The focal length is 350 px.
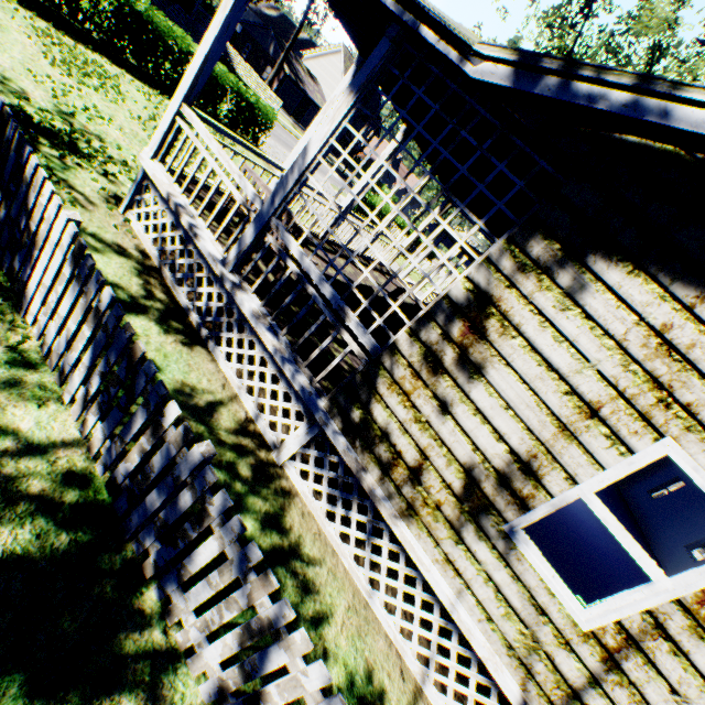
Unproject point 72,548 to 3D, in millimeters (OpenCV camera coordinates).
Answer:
(-2128, 1484, 2676)

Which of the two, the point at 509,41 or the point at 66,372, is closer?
the point at 66,372

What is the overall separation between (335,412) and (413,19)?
3.86 metres

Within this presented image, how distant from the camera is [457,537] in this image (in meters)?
3.62

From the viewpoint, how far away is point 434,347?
3.63 meters

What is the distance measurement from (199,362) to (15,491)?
2462mm

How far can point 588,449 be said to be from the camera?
3055 mm

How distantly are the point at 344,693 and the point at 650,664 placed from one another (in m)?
2.66

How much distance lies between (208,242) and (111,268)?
1.38 metres

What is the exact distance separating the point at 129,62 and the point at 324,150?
43.0 feet

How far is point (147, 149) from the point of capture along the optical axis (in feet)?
18.2

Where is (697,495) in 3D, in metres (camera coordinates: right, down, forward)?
(14.44, 5.96, 14.73)

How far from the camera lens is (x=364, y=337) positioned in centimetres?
405

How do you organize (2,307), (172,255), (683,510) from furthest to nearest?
1. (683,510)
2. (172,255)
3. (2,307)

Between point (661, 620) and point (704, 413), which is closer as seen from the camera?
point (704, 413)

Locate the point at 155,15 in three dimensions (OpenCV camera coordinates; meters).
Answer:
(-6.39, -10.94, 11.46)

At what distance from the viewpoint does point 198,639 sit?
256 centimetres

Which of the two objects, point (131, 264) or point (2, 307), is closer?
point (2, 307)

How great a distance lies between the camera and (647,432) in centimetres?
286

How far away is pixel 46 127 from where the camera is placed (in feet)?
19.8

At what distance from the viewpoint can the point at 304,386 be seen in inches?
170

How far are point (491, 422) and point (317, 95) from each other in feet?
191

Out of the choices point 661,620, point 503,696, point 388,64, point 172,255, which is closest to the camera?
point 661,620
